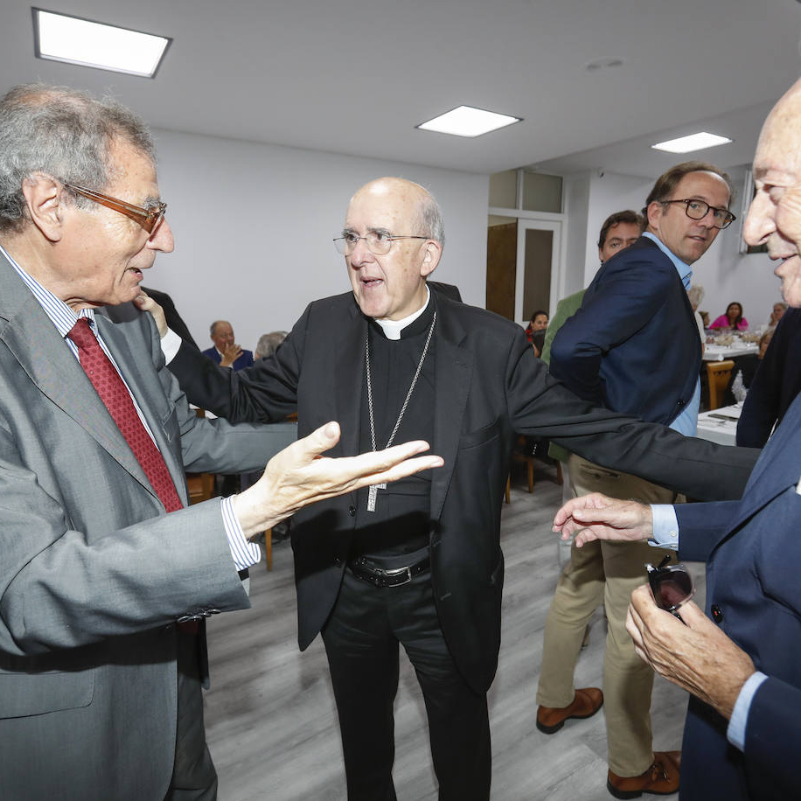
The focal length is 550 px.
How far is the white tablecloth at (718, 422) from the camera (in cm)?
289.1
